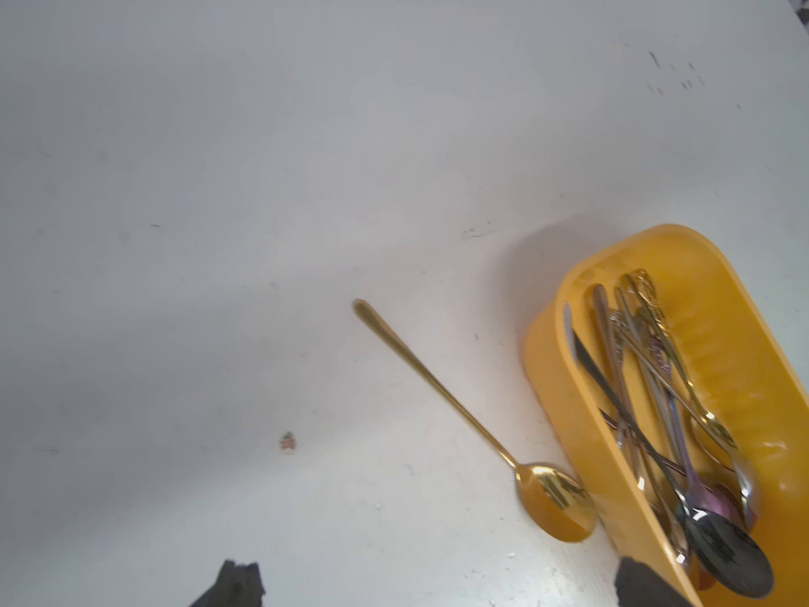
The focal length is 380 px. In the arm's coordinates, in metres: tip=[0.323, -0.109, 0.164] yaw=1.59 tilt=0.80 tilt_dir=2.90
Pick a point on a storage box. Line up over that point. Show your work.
Storage box: pixel (785, 404)
Where the gripper would land: (355, 519)
Gap right in the picture ≈ 0.304 m
Gap up in the picture ≈ 0.071 m
Picture right, in the arm's axes = (cos(yaw), sin(yaw)) = (cos(1.59), sin(1.59)) = (-0.019, 1.000)
Picture up, in the arm's axes = (-sin(yaw), cos(yaw)) = (-1.000, -0.019)
Move = gap right × picture right + gap up × picture up = 0.304 × (-0.019, 1.000) + 0.071 × (-1.000, -0.019) = (-0.077, 0.303) m
New position = tip + move = (0.323, -0.109) + (-0.077, 0.303) = (0.246, 0.194) m
Distance to move = √((-0.077)² + 0.303²) = 0.313 m
Already lined up (within 0.02 m)? 0.313 ≥ 0.02, so no
